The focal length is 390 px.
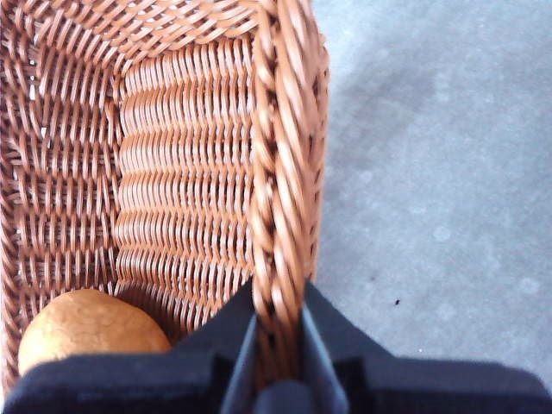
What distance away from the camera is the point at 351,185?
1.069 feet

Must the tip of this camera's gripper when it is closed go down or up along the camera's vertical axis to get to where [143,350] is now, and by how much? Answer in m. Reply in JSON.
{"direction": "down", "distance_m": 0.034}

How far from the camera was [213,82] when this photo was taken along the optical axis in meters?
0.183

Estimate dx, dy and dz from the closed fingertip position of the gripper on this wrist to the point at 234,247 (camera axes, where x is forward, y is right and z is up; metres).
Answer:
(0.033, -0.021, 0.008)

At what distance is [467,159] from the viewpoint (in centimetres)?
28.7

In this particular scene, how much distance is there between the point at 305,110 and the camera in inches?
3.71

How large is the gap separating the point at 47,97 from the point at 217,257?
12.6 cm

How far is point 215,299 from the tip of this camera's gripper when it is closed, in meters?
0.050

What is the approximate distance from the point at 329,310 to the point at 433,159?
23.2cm

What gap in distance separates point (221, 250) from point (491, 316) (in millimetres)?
195

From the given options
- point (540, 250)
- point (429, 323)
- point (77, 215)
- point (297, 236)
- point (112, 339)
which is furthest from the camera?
point (429, 323)

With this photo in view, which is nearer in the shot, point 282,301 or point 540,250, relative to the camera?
point 282,301

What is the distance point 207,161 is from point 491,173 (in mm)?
207

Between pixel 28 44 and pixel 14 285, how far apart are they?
12.1 centimetres

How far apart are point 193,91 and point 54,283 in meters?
0.124

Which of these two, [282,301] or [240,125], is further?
[240,125]

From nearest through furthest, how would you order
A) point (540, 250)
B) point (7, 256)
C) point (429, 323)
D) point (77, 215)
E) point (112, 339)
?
point (112, 339)
point (7, 256)
point (77, 215)
point (540, 250)
point (429, 323)

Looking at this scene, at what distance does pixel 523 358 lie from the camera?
246 mm

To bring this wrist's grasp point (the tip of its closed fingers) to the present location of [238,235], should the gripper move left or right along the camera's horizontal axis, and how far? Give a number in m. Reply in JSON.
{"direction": "left", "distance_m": 0.019}

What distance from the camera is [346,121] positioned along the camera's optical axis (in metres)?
0.341

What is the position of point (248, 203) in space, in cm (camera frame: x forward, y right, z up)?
(16.4, -1.4, 0.1)

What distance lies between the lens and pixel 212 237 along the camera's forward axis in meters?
0.174

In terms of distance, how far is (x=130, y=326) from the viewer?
169mm

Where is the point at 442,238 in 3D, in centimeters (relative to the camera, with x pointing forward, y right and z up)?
(28.4, 11.6, -2.4)

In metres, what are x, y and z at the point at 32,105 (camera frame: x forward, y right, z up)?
(0.198, -0.127, 0.051)

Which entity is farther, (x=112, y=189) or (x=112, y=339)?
(x=112, y=189)

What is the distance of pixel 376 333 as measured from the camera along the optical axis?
0.955 ft
